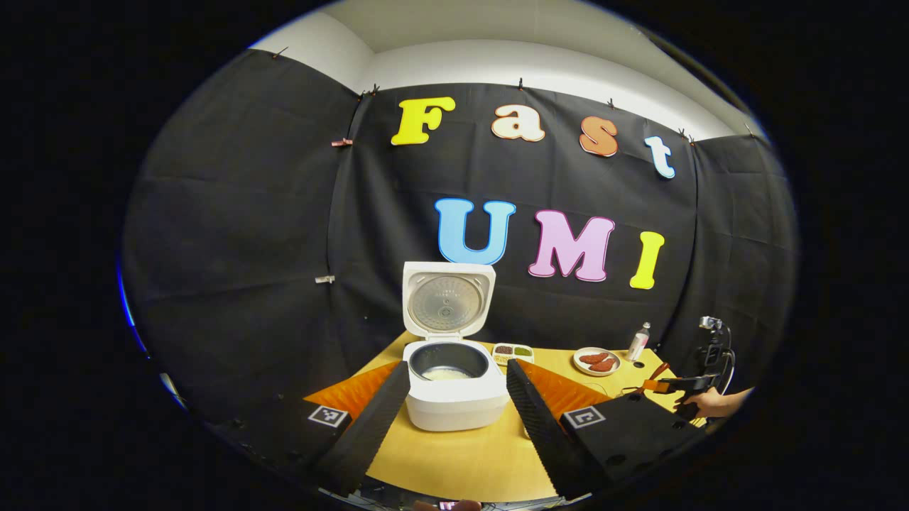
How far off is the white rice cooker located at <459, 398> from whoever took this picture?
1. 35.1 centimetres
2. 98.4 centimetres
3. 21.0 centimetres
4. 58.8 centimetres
1. 35.1 centimetres
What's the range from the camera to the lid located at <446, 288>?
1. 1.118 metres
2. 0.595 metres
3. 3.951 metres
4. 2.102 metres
2. 0.595 metres
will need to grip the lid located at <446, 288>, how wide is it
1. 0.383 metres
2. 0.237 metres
2. 0.237 metres
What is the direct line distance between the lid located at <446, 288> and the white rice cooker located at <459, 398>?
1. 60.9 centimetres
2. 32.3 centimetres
2. 32.3 centimetres
